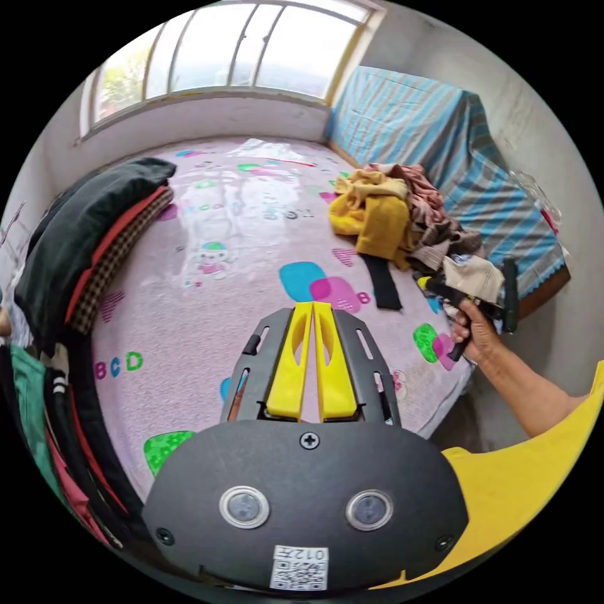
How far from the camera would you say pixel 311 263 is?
50.9 centimetres

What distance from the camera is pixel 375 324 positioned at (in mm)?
465

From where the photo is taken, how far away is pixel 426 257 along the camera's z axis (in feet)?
1.989

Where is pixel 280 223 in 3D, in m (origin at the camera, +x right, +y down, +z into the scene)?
(-0.078, -0.292, 0.569)

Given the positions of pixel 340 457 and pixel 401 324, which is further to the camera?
pixel 401 324

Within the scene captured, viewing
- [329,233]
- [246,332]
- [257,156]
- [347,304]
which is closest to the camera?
[246,332]

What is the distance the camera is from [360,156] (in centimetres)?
107.0

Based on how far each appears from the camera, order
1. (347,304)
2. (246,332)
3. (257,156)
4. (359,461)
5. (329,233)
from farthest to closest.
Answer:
(257,156), (329,233), (347,304), (246,332), (359,461)

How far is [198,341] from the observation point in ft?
1.069

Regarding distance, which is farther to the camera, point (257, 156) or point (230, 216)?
point (257, 156)

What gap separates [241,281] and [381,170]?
886 millimetres

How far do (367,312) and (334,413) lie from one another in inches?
17.69

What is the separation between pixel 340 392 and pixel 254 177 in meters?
0.959

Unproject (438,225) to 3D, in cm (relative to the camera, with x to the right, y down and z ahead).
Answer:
(64.0, -39.0, 64.1)

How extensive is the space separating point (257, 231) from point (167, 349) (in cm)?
41.7

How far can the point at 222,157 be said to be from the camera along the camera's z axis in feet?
2.612

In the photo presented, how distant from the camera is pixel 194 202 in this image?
530 mm

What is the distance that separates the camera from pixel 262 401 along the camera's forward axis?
0.212 ft

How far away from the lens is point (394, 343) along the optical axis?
0.450 meters

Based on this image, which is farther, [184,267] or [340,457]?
[184,267]

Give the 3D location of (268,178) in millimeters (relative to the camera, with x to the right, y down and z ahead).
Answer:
(-170, -632, 729)

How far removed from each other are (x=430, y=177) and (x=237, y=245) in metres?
1.185

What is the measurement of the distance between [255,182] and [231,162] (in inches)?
12.79
